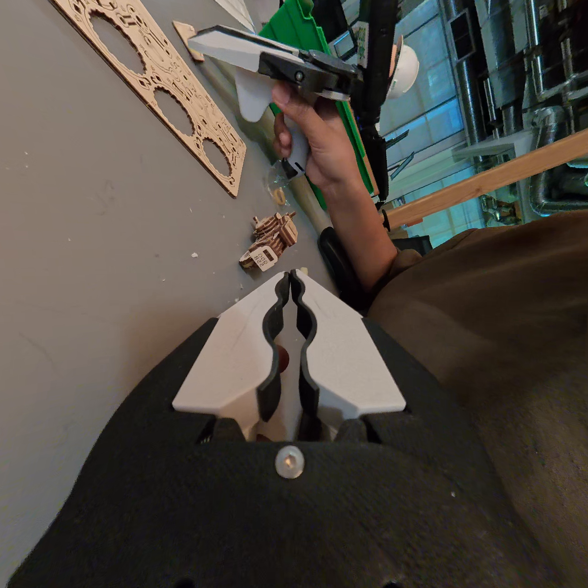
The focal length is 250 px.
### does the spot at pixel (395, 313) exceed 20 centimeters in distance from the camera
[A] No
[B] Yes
B

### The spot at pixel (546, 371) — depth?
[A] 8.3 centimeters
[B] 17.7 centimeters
B

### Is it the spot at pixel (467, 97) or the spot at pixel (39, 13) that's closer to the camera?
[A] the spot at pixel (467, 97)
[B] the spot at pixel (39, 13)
B

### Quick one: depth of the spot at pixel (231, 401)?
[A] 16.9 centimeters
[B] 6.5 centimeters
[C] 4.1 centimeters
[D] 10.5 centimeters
B

